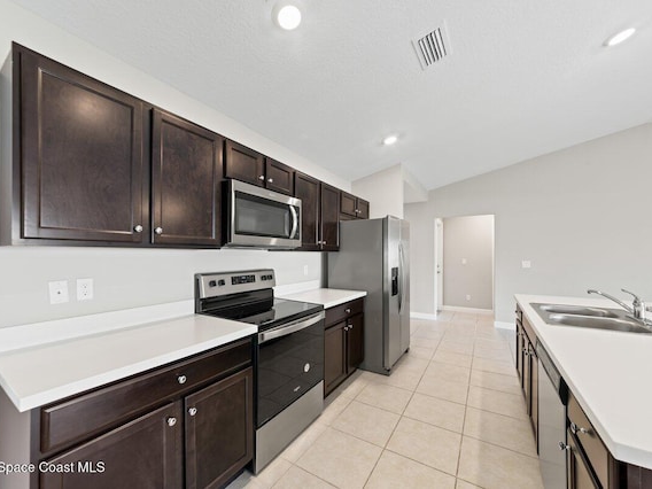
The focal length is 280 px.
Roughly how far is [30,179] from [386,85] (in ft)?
7.53

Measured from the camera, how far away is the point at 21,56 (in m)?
1.07

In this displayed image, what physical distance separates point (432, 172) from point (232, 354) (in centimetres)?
445

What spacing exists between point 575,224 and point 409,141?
3434 mm

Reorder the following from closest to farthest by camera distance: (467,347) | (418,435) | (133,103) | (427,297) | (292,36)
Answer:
(133,103), (292,36), (418,435), (467,347), (427,297)

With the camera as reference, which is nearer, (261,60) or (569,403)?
(569,403)

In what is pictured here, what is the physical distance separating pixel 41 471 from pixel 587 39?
390 cm

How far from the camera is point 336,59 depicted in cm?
192

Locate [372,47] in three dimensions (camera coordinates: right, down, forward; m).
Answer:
(0.30, -1.30, 1.88)

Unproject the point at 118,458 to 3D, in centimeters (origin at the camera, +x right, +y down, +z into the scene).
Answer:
(-81, 83, 107)

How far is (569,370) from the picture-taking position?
1143 mm

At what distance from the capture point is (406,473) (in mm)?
1773

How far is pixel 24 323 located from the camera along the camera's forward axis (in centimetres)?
126

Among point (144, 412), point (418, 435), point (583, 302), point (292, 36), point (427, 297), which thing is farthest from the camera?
point (427, 297)

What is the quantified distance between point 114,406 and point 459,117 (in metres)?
3.62

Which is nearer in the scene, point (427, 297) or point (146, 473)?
point (146, 473)

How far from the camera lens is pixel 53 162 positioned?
1150 millimetres

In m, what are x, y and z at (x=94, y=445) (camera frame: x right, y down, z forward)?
(-0.86, 0.74, 1.01)

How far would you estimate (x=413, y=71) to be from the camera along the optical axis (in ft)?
7.19

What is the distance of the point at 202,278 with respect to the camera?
6.65 feet

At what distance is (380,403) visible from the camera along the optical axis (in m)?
2.56

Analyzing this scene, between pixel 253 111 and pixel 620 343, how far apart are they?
275 cm

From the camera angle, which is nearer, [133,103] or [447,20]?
[133,103]
